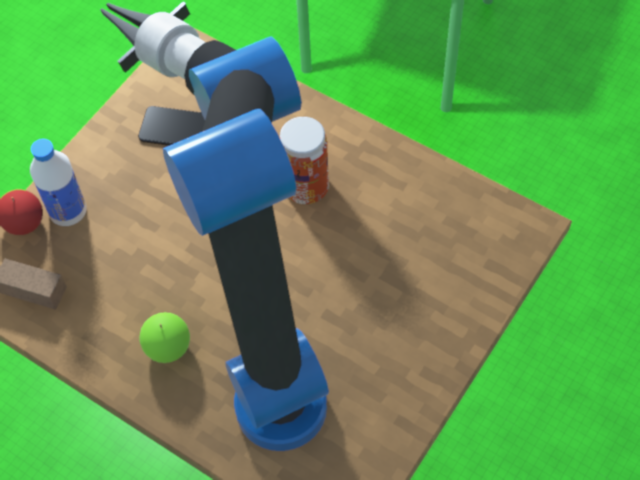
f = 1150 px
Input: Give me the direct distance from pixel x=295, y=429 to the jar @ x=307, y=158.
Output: 0.39 meters or so.
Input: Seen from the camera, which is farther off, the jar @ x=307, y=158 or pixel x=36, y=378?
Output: The farther one is pixel x=36, y=378.
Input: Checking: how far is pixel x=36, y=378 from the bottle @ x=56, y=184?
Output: I get 1.04 meters.
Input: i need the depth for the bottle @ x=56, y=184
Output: 1.66 meters from the camera.
